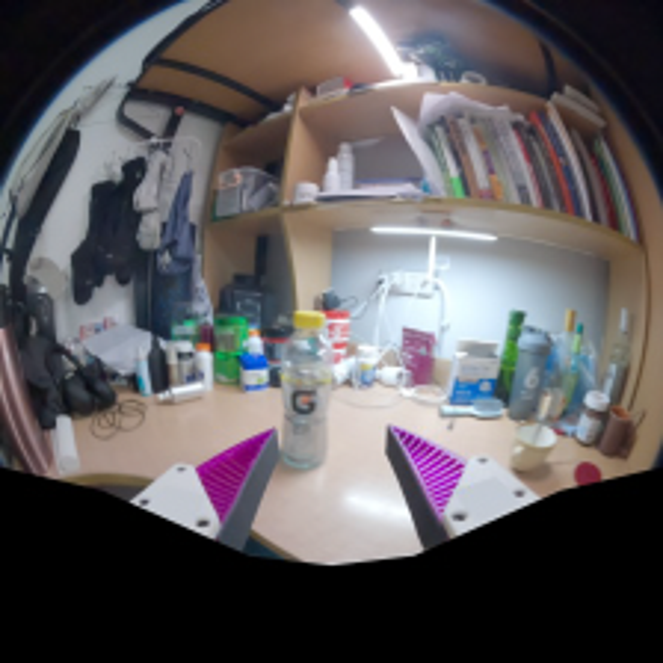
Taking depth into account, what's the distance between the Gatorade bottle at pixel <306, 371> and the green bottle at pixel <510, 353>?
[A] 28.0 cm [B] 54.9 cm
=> [B] 54.9 cm
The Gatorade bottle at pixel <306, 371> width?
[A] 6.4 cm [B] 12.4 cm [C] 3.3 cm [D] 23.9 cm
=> [A] 6.4 cm
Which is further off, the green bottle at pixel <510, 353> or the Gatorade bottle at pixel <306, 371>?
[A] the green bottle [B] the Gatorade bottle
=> [A] the green bottle
